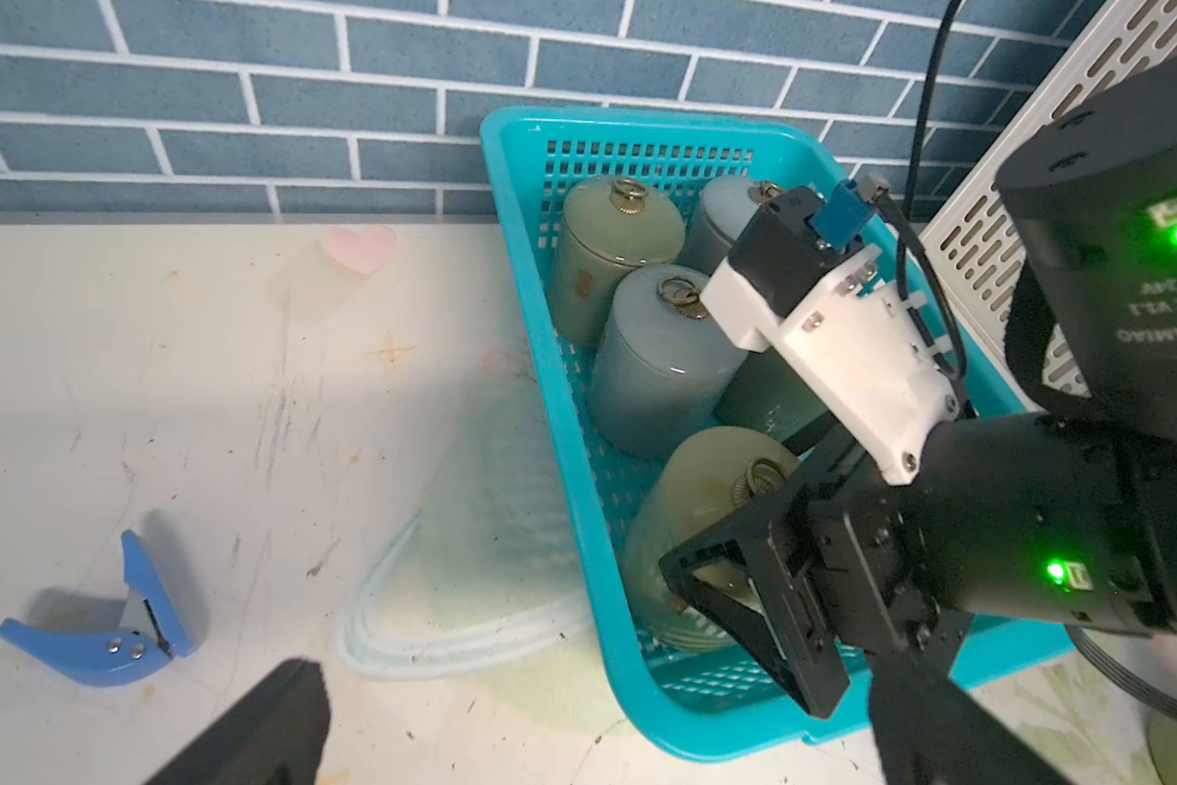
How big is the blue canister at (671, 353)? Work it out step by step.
True span ~ 11.2 cm
Edges: (641, 456), (696, 271)
Span in pixels = sqrt((696 - 641)**2 + (456 - 271)**2) = 193 px
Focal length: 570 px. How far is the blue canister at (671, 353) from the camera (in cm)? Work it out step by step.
Distance = focal length * true span / span in pixels = 570 * 11.2 / 193 = 33.1 cm
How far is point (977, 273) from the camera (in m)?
0.518
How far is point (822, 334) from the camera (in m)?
0.173
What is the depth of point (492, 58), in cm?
40.8
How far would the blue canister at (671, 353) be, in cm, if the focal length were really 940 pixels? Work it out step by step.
Distance = focal length * true span / span in pixels = 940 * 11.2 / 193 = 54.5 cm
